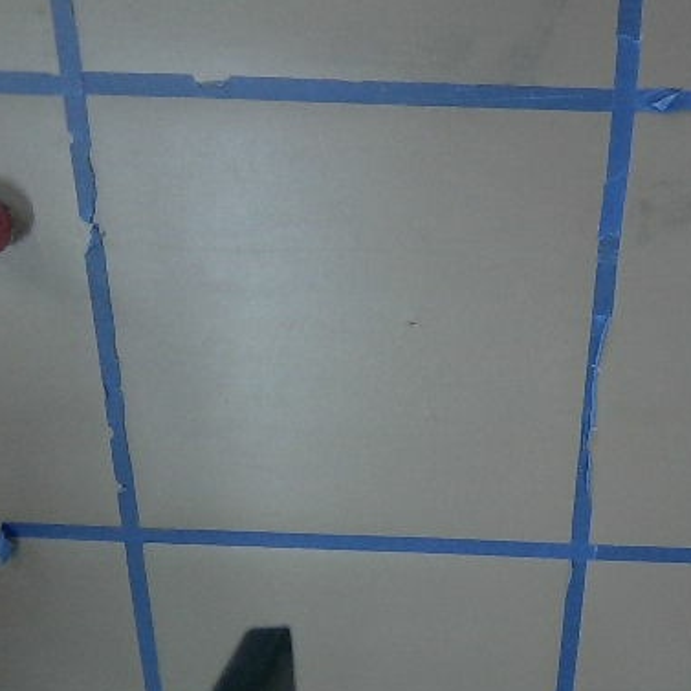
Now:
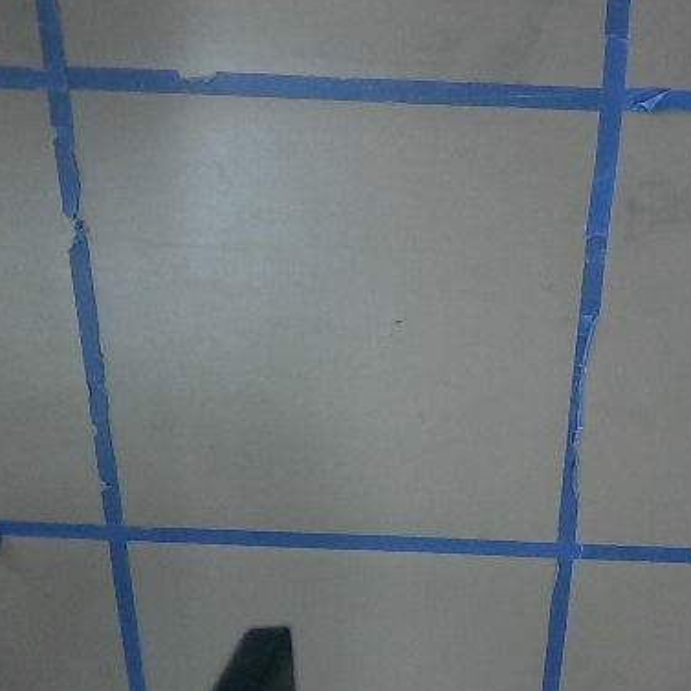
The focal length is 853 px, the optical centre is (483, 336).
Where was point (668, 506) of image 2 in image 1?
[681, 507]
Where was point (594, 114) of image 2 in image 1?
[607, 115]
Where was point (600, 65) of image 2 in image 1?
[612, 65]
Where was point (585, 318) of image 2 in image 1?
[598, 318]
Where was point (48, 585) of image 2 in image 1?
[64, 587]
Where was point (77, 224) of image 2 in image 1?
[93, 228]
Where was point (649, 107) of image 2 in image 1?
[662, 107]
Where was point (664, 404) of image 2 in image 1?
[677, 404]
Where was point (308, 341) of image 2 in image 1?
[322, 343]
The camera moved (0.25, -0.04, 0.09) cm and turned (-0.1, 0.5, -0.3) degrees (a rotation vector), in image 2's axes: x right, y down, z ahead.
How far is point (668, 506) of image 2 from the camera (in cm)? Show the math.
Same point in image 1: (681, 507)
Lens distortion: small
With the camera's turn undone = (681, 507) rotated by (0.1, -0.5, 0.3) degrees = (672, 506)
Shift in x = 672 - 668 = 4 px, too small to triangulate
Depth by eye ≈ 44.8 cm
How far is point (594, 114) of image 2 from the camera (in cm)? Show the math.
Same point in image 1: (607, 115)
Lens distortion: small
With the camera's turn undone = (607, 115) rotated by (0.1, -0.5, 0.3) degrees = (601, 114)
Shift in x = 601 - 594 = 7 px, too small to triangulate
Depth by eye ≈ 37.3 cm
